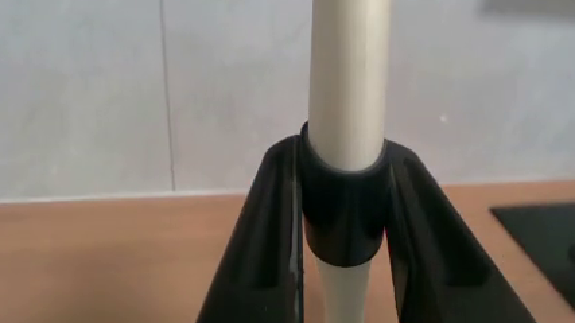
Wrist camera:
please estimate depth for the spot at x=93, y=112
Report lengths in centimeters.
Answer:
61.4
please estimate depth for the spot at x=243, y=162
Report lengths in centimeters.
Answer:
68.9
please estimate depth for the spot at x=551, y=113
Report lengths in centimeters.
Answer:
64.5
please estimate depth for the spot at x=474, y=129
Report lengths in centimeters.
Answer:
63.7
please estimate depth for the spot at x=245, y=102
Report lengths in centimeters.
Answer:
63.7
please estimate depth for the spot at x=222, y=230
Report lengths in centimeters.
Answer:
61.4
